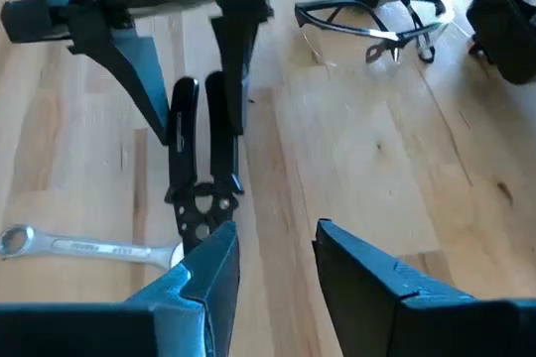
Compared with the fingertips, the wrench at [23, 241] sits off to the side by 166 mm left.
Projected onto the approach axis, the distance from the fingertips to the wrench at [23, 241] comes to 94 mm.
